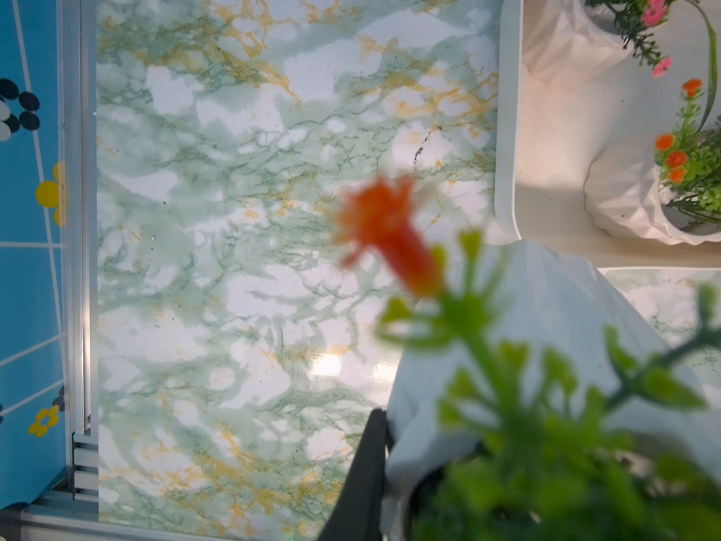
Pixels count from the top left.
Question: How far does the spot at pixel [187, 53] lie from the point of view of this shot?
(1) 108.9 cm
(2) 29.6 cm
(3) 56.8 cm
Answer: 2

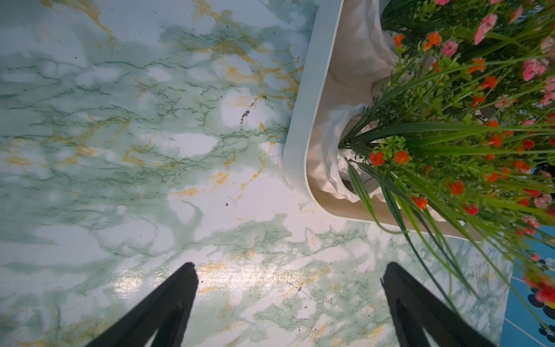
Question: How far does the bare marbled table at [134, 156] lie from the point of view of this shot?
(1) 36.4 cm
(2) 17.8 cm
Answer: 2

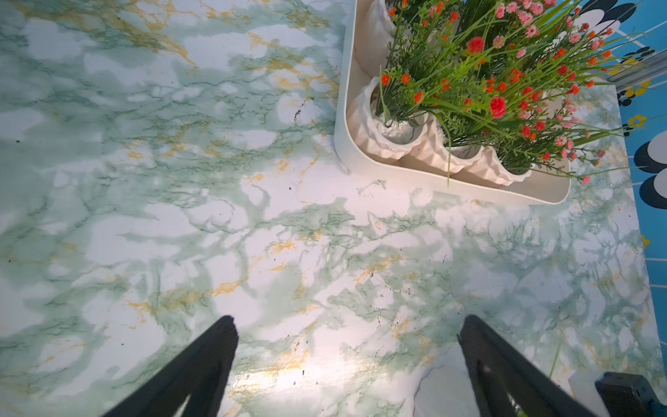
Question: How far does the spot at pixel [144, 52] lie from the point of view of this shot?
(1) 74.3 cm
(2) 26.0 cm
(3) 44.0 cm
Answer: 2

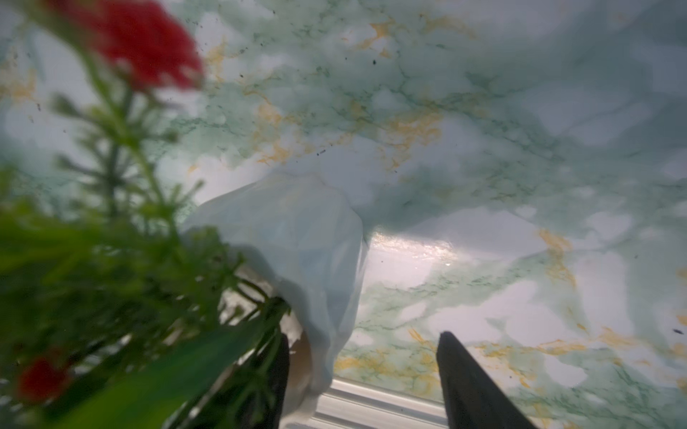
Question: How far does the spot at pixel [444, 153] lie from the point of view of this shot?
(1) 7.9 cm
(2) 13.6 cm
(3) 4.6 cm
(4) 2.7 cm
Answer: 2

